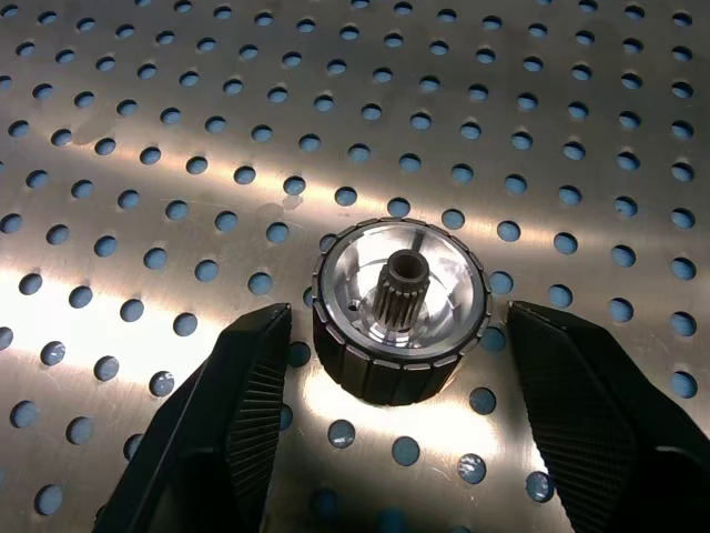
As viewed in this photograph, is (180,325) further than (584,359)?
Yes

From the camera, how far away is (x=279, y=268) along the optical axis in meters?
0.117

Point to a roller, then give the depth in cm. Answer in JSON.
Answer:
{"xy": [402, 308], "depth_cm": 8.5}

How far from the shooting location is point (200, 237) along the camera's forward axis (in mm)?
121

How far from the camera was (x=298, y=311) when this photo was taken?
0.368 ft

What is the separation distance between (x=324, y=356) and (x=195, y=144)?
81mm

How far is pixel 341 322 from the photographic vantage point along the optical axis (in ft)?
0.291

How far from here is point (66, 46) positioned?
156mm

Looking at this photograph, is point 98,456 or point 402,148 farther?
point 402,148

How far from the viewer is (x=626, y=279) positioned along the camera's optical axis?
0.378ft

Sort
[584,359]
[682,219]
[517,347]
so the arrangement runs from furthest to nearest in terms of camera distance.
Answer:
[682,219] → [517,347] → [584,359]

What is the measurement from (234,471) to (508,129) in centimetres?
12.3

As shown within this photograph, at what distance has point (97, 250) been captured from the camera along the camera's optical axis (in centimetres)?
12.0

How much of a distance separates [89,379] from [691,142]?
0.603ft

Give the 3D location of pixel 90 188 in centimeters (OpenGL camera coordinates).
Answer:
(-7.8, 2.4, -13.0)

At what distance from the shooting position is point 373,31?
0.153 meters

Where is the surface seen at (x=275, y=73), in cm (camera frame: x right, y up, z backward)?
(-2.5, 6.5, -14.6)

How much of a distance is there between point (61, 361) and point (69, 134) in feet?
0.252
